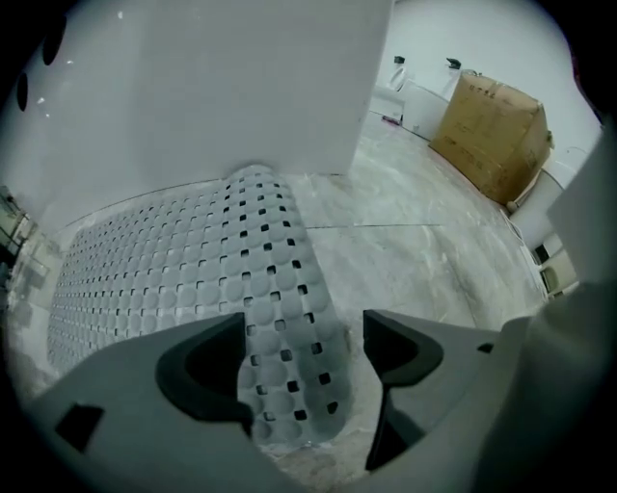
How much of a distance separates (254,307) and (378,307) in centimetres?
12.9

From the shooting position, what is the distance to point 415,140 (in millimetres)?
777

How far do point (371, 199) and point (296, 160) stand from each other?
0.16 metres

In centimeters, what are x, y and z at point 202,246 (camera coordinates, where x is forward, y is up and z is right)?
(16.0, -0.1, -13.3)

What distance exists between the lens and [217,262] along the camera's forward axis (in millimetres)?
150

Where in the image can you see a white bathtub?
(242, 88)

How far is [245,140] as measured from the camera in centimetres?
20.3

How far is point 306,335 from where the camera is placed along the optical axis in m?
0.12

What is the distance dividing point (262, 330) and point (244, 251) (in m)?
0.09

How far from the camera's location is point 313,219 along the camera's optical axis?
0.692ft

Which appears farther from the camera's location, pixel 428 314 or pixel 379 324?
pixel 428 314

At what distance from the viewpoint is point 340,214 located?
22.2 cm

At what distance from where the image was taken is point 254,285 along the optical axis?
13.9 centimetres

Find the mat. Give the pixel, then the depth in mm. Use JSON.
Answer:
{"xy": [281, 319], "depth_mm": 123}

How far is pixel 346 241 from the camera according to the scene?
193 millimetres

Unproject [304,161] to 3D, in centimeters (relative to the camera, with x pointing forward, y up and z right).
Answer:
(25.4, 16.0, -0.8)

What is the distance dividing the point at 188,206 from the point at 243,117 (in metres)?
0.17

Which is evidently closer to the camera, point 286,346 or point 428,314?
point 286,346

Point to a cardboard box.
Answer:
(492, 136)

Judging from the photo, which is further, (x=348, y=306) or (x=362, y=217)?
(x=362, y=217)
